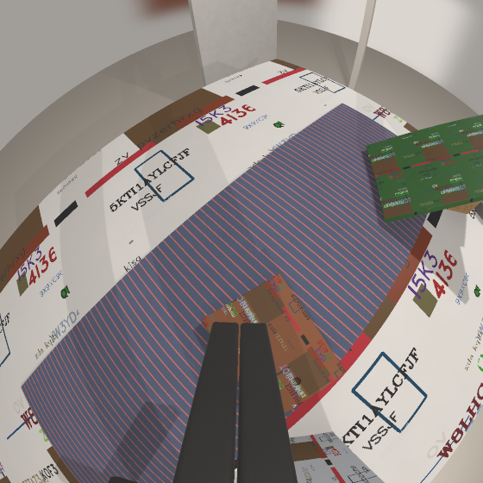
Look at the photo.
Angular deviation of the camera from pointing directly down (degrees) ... 25
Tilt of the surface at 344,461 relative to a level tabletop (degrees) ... 90
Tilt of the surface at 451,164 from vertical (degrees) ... 54
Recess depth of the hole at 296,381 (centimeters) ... 0.5
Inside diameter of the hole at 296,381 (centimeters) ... 0.7
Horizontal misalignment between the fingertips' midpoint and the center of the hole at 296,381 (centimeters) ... 5.3
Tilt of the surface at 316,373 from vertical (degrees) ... 90
